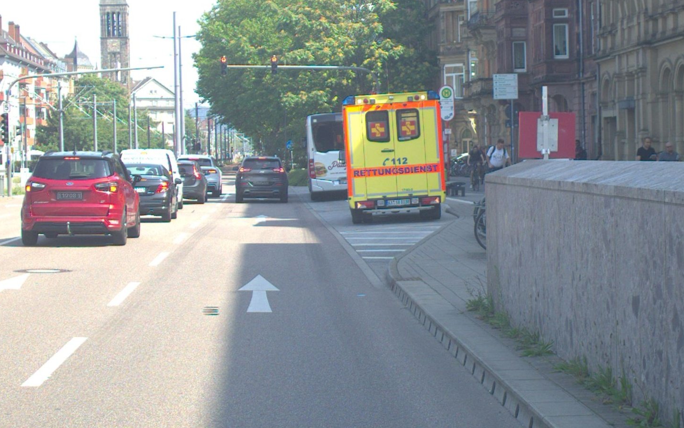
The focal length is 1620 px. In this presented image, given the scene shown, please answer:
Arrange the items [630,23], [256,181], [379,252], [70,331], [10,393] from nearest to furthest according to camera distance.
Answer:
[10,393] → [70,331] → [379,252] → [256,181] → [630,23]

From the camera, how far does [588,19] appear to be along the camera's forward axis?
66551mm

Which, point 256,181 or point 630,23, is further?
point 630,23

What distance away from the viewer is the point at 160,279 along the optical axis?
67.2 feet

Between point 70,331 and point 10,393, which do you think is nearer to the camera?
point 10,393

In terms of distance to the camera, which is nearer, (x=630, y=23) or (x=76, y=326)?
(x=76, y=326)

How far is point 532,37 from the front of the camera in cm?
7807

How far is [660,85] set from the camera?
54.4 meters

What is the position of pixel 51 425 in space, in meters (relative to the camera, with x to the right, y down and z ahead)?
(-1.69, 1.22, 9.48)

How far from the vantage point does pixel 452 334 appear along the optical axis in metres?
13.6

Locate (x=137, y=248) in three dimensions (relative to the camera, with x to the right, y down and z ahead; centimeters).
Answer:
(-337, 56, 2672)

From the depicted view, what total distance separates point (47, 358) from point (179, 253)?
13038 millimetres

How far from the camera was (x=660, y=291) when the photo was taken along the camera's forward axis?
8.62 meters

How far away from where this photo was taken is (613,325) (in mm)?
9807

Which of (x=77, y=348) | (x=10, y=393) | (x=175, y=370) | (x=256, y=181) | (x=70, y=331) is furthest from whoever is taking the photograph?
(x=256, y=181)

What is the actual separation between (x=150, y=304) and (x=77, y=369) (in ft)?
16.9

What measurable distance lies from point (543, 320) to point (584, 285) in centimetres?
160

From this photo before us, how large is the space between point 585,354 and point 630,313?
1348mm

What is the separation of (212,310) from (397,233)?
1449cm

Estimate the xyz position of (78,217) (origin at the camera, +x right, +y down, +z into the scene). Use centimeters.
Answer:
(-437, 5, 2690)

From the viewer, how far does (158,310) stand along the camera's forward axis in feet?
54.3

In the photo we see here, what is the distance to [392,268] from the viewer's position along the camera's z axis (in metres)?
22.7

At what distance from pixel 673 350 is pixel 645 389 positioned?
2.34ft
